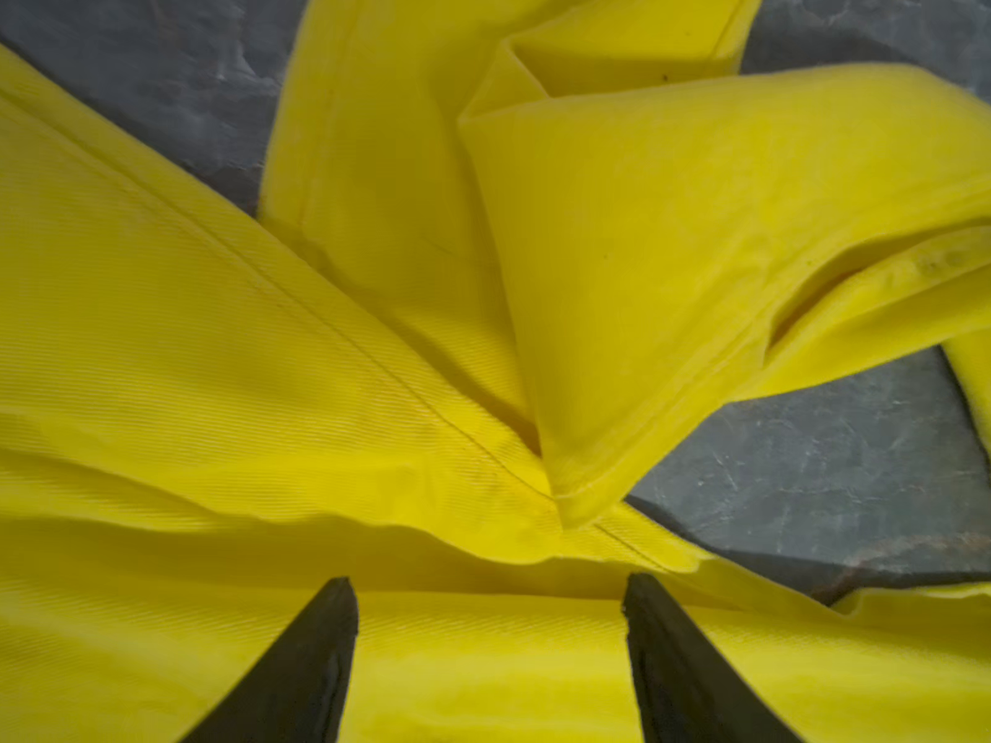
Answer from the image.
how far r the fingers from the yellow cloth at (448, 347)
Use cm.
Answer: 7.6 cm.
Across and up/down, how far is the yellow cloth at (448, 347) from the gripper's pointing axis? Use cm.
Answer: Left 1.1 cm, then up 2.8 cm.
